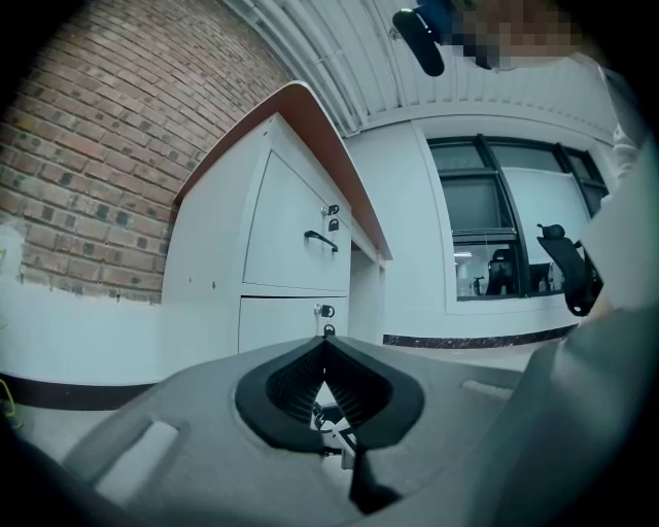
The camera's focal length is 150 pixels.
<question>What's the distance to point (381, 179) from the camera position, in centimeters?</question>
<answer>158.3 cm from the camera.</answer>
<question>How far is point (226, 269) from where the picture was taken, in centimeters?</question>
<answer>About 14.3 cm from the camera.</answer>
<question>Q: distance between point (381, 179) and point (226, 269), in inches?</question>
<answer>Around 73.7 in.</answer>
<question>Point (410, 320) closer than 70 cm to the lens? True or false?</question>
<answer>false</answer>
